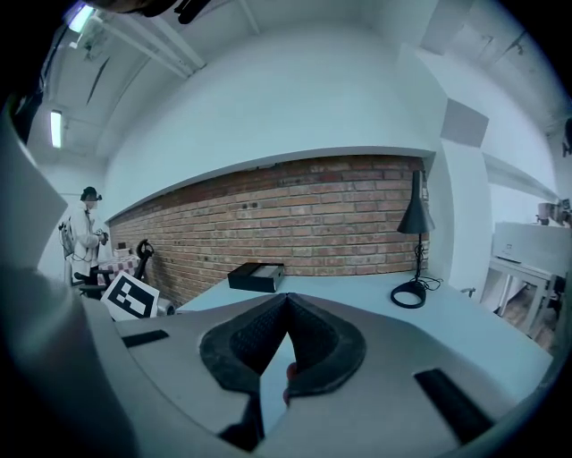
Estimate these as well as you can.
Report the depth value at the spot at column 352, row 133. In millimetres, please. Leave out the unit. 539
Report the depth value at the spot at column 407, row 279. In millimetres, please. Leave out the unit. 544
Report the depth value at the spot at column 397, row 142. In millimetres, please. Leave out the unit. 492
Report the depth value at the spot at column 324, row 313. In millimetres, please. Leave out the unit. 69
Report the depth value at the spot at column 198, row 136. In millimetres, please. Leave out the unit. 737
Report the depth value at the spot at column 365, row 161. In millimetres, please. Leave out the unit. 654
